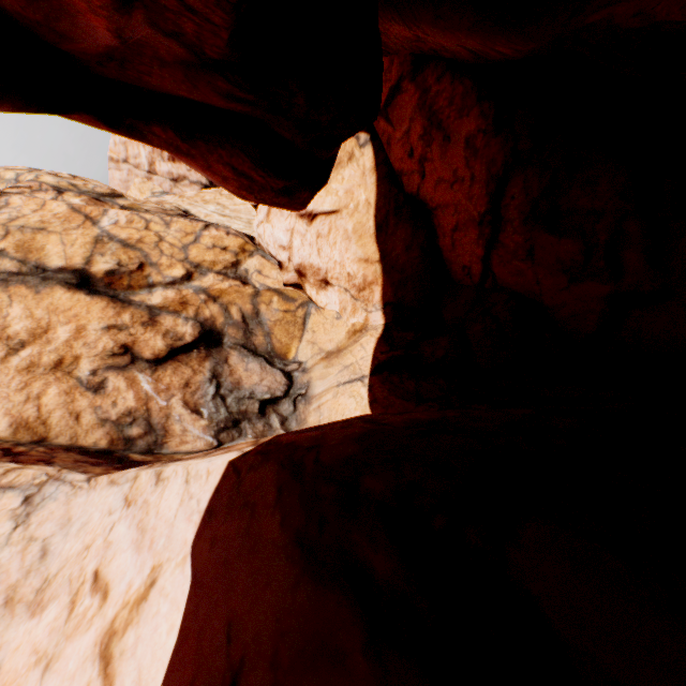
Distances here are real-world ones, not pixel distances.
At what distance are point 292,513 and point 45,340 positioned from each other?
13176 millimetres

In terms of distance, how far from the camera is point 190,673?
11.6 feet

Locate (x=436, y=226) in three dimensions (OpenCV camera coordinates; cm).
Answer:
(339, -421, 1241)

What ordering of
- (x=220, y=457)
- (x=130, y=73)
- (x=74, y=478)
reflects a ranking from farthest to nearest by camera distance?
(x=74, y=478) → (x=220, y=457) → (x=130, y=73)

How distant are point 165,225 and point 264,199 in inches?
515

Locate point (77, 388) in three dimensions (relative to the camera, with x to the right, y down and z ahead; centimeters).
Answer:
(-920, 158, 1189)

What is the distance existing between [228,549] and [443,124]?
11.8 m

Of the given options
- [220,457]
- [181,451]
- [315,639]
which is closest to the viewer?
[315,639]

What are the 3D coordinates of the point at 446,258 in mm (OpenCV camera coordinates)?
(3840, -3124, 12734)

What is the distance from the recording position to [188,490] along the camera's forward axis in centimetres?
548

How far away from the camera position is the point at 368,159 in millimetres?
13477

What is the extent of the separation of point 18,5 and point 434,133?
1068cm

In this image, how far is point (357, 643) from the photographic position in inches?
115

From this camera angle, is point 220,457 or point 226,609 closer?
point 226,609

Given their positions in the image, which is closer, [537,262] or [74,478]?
[74,478]

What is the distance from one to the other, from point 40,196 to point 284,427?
602 inches

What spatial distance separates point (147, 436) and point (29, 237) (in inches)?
375

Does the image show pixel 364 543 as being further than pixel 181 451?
No

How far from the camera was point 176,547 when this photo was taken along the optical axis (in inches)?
186

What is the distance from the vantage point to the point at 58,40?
107 inches

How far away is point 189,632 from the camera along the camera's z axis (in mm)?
3809

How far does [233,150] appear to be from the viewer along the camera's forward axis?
15.3ft

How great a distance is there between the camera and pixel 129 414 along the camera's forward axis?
39.8ft
